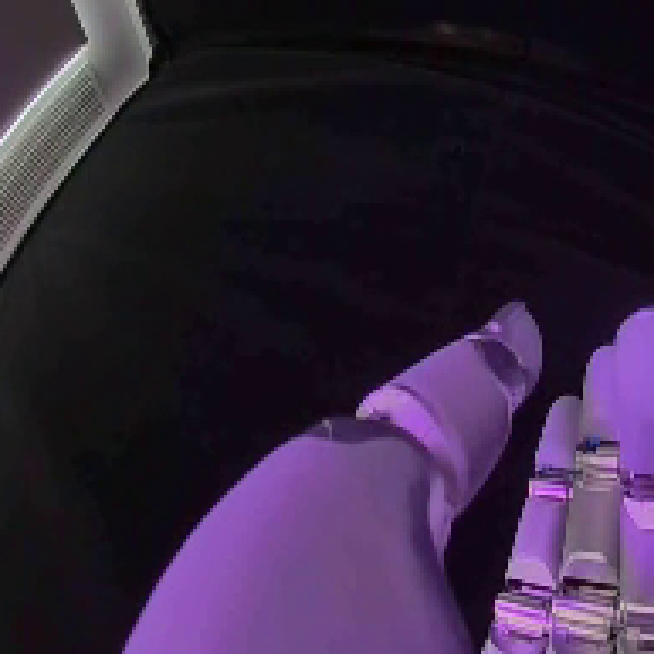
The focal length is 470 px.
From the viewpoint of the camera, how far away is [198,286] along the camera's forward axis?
94.7 centimetres

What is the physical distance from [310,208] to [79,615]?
0.752 metres

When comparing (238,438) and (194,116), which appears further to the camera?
(194,116)

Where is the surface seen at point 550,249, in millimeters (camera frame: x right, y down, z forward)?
(407, -136, 807)

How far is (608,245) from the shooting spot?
788mm

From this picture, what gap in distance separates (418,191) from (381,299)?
23.4 centimetres

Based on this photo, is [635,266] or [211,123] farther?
[211,123]

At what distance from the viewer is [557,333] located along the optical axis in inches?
28.30

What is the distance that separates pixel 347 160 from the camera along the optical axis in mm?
1027

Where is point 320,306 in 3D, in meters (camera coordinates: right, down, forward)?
(-0.012, -0.030, 0.846)

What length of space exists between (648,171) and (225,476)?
39.48 inches

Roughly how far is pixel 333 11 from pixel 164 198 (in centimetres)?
63.7

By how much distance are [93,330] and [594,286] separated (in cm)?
101.6

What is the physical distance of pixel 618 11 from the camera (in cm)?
91.6

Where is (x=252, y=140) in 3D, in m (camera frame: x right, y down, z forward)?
(-0.189, -0.371, 1.150)

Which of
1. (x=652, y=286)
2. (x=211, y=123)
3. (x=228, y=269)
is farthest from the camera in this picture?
(x=211, y=123)

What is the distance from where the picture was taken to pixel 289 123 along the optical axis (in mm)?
1150

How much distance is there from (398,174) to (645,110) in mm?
661

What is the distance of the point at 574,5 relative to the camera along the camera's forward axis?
970 millimetres

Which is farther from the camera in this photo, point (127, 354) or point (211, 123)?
point (211, 123)

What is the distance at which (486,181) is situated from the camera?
920mm

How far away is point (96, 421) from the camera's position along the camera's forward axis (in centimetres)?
86.1

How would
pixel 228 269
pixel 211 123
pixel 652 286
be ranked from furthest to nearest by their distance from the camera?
pixel 211 123 → pixel 228 269 → pixel 652 286
